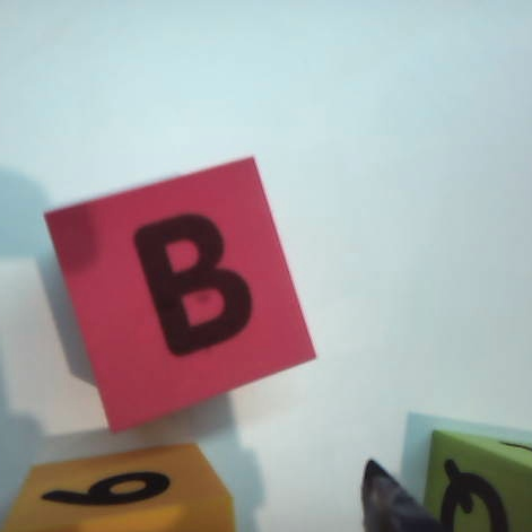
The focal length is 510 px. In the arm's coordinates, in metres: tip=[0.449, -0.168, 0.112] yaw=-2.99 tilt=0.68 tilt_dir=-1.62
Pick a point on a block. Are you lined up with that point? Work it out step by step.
Block: pixel (159, 494)
Going straight down, the gripper lands at: (142, 425)
Gap right in the picture ≈ 0.002 m
Gap up in the picture ≈ -0.010 m
Picture right, in the arm's axes = (cos(yaw), sin(yaw)) = (cos(-2.99), sin(-2.99)) = (-0.989, -0.151)
Picture up, in the arm's axes = (-sin(yaw), cos(yaw)) = (0.151, -0.989)
Move = gap right × picture right + gap up × picture up = 0.002 × (-0.989, -0.151) + (-0.010) × (0.151, -0.989) = (-0.003, 0.010) m
Goal = tip + move = (0.449, -0.168) + (-0.003, 0.010) = (0.446, -0.158) m
Length of the move = √((-0.003)² + 0.010²) = 0.010 m
Lined up (within 0.02 m)? 0.010 < 0.02, so yes
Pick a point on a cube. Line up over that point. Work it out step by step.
Cube: pixel (494, 490)
Going straight down, the gripper lands at: (142, 425)
Gap right in the picture ≈ 0.100 m
Gap up in the picture ≈ -0.014 m
Picture right, in the arm's axes = (cos(yaw), sin(yaw)) = (cos(-2.99), sin(-2.99)) = (-0.989, -0.151)
Picture up, in the arm's axes = (-sin(yaw), cos(yaw)) = (0.151, -0.989)
Move = gap right × picture right + gap up × picture up = 0.100 × (-0.989, -0.151) + (-0.014) × (0.151, -0.989) = (-0.101, -0.001) m
Goal = tip + move = (0.449, -0.168) + (-0.101, -0.001) = (0.348, -0.169) m
Length of the move = √((-0.101)² + (-0.001)²) = 0.101 m
Lined up before moving (within 0.02 m)? 0.101 ≥ 0.02, so no
